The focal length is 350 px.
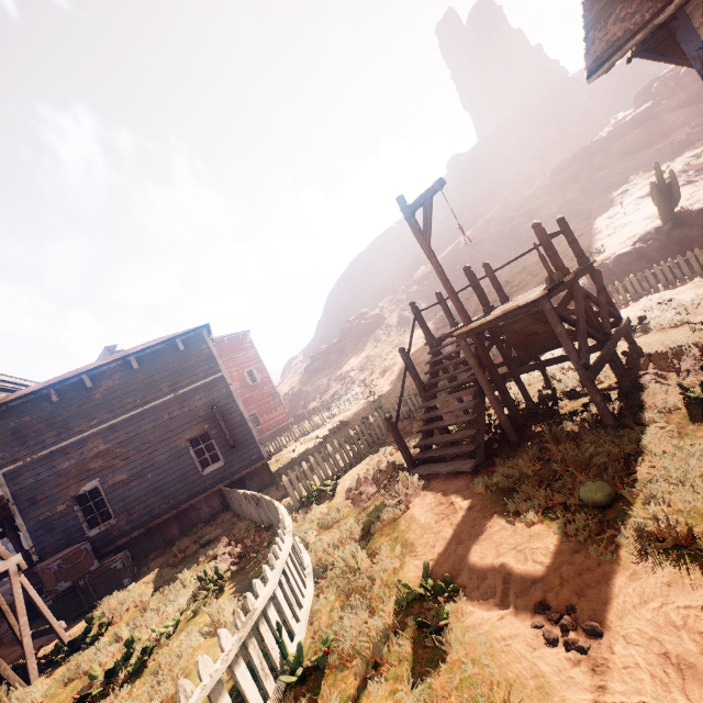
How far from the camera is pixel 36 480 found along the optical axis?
39.9 feet

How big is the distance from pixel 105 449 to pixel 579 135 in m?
66.1

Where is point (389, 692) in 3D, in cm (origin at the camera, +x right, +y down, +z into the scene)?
(34, 304, 313)

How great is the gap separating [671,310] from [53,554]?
20.7 meters

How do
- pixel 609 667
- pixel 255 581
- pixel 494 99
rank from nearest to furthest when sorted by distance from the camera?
1. pixel 609 667
2. pixel 255 581
3. pixel 494 99

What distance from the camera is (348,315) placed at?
67.6 m

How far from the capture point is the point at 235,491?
36.2 feet

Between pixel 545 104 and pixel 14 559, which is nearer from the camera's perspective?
pixel 14 559

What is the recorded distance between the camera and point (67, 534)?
1213 cm

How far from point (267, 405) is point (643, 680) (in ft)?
111

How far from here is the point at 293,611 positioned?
4.54 meters

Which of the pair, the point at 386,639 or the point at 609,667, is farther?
the point at 386,639

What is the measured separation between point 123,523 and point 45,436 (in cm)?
415

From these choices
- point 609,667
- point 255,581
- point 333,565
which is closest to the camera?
point 609,667

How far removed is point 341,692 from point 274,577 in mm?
1392

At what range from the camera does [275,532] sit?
29.0 feet

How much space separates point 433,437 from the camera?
756cm

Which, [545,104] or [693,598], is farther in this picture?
[545,104]

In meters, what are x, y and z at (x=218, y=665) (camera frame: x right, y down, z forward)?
(-1.23, 2.88, 3.23)

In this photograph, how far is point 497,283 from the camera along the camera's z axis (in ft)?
29.6

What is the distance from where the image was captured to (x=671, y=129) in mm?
31016

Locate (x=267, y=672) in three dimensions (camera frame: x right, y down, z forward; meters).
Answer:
(-0.88, 3.36, 3.68)

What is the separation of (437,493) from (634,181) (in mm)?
33695
